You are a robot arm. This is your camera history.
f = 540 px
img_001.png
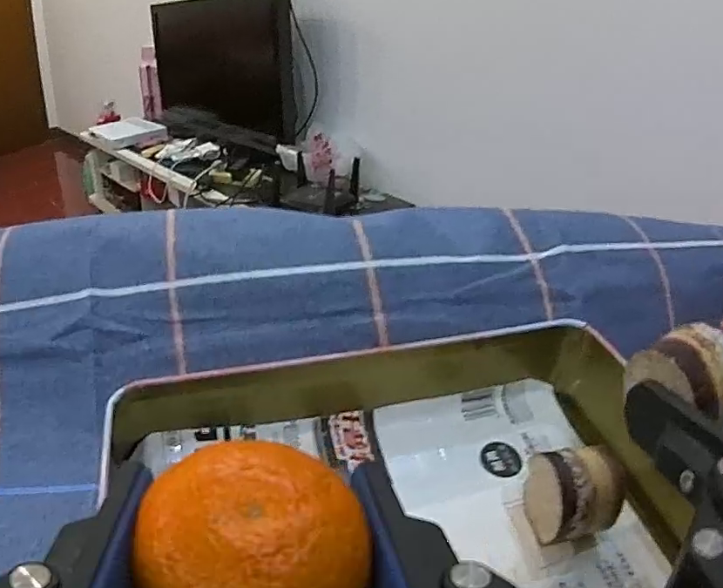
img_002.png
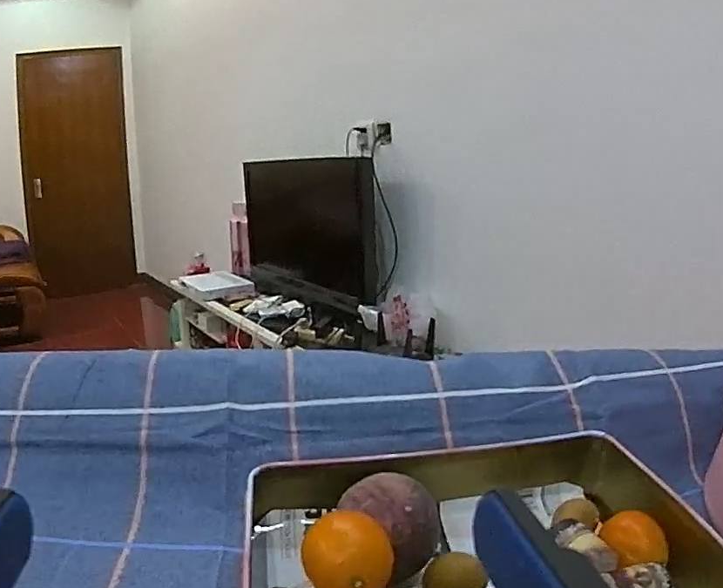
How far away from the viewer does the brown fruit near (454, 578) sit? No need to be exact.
208 mm.
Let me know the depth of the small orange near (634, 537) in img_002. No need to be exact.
210 mm.
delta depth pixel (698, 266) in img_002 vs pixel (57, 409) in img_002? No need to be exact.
642 mm.
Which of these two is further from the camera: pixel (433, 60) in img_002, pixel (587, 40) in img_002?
Pixel (433, 60) in img_002.
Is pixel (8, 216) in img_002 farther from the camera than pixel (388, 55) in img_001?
Yes.
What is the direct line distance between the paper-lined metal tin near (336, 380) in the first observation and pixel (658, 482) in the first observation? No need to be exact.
143 mm.
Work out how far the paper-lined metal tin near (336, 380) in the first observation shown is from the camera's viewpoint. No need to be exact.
205 mm.
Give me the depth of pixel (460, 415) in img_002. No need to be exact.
313 mm.
